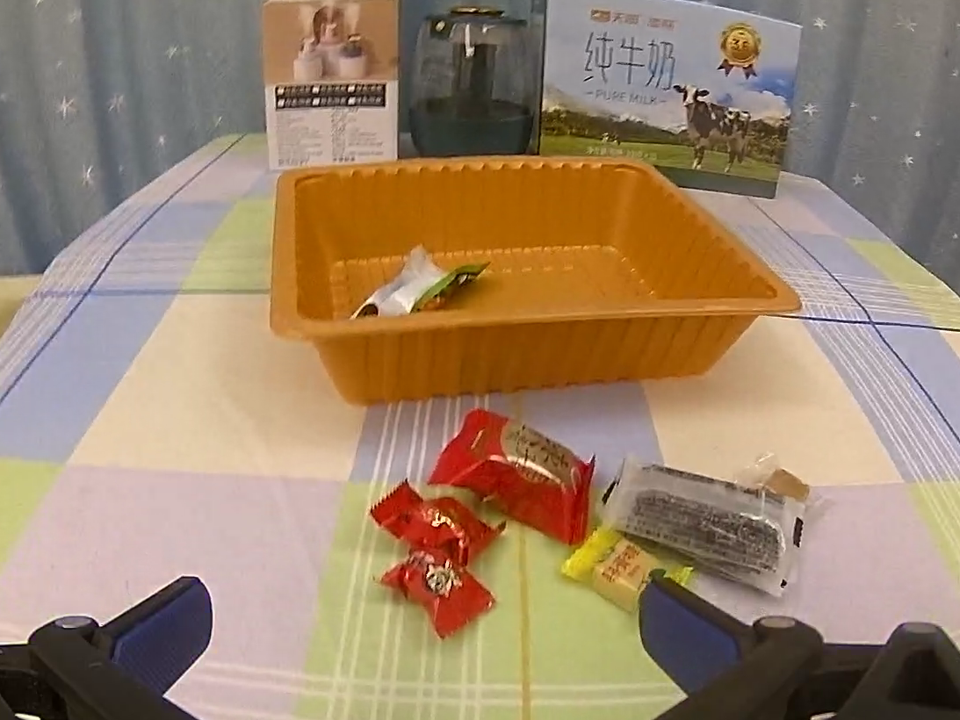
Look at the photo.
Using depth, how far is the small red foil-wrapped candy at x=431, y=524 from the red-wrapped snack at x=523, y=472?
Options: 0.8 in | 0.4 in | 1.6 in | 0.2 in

1.6 in

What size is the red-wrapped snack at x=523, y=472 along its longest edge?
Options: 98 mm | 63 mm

63 mm

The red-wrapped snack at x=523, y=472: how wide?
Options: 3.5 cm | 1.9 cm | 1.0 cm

3.5 cm

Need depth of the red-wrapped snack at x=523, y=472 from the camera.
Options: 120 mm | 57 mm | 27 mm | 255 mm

255 mm

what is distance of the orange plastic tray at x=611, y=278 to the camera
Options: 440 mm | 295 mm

440 mm

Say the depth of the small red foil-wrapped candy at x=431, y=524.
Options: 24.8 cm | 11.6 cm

24.8 cm

